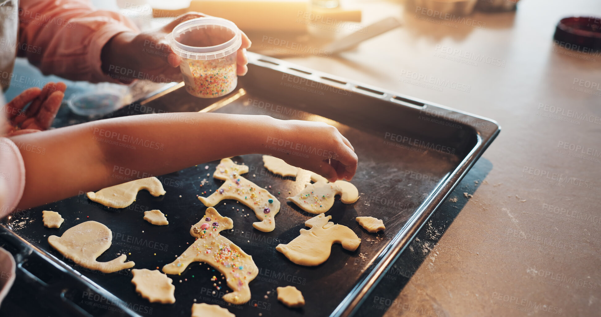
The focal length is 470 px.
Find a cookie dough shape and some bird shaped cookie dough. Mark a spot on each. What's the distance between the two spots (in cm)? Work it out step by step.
Cookie dough shape: at (218, 256), depth ≈ 40.1 cm
Bird shaped cookie dough: at (318, 241), depth ≈ 41.0 cm
Gap across the image ≈ 8.6 cm
Depth gap = 41.0 - 40.1 = 0.9 cm
Distance = sqrt(gap across the image^2 + depth gap^2) = sqrt(8.6^2 + 0.9^2) = 8.6 cm
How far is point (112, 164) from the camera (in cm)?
38.9
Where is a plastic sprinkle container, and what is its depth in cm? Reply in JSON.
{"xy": [207, 55], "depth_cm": 43.7}
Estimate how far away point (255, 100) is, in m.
0.59
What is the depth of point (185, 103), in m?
0.57
